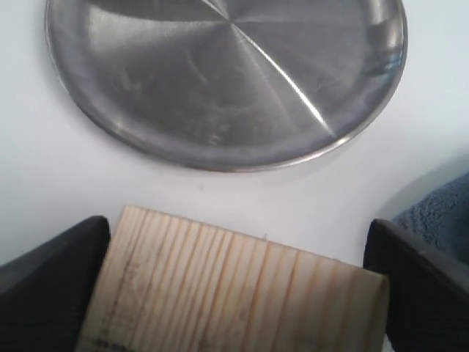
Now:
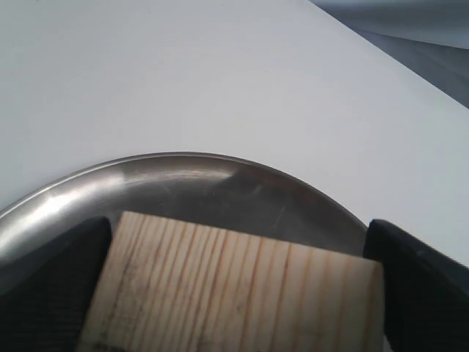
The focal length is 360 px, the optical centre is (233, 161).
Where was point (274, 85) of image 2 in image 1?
out of view
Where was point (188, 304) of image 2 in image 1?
moved
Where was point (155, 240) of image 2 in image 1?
moved
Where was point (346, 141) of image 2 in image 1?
out of view
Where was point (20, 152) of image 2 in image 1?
out of view
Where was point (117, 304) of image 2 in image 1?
moved
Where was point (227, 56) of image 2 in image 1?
out of view
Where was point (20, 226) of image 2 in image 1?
out of view
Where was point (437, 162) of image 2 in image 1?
out of view
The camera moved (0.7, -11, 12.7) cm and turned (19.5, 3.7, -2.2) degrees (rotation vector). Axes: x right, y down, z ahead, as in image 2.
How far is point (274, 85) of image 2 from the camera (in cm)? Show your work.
Match in image 1: out of view, so can't triangulate
Depth ≈ 36.0 cm
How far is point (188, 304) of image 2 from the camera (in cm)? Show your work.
Match in image 1: it moved, so can't triangulate
Depth ≈ 8.7 cm
